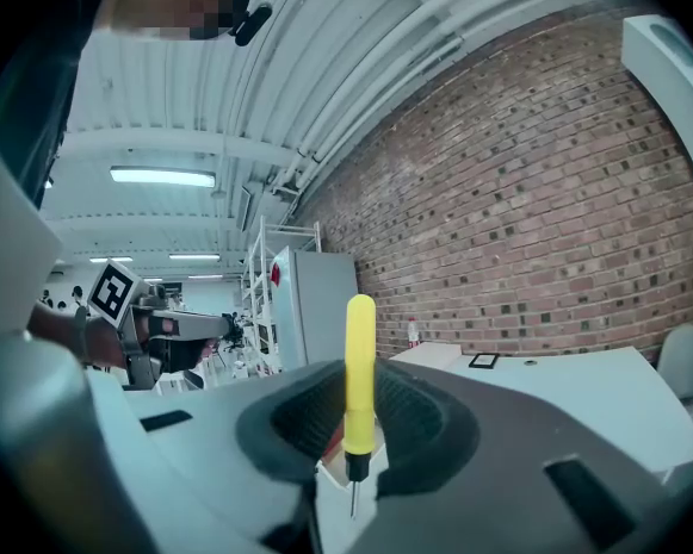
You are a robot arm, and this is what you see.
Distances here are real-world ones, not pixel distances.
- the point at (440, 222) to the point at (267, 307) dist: 1462 millimetres
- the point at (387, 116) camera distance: 1165 millimetres
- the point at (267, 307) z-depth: 1497 millimetres
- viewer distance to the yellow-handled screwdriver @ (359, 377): 106 millimetres
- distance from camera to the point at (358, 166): 1486 millimetres
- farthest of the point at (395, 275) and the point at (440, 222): the point at (395, 275)
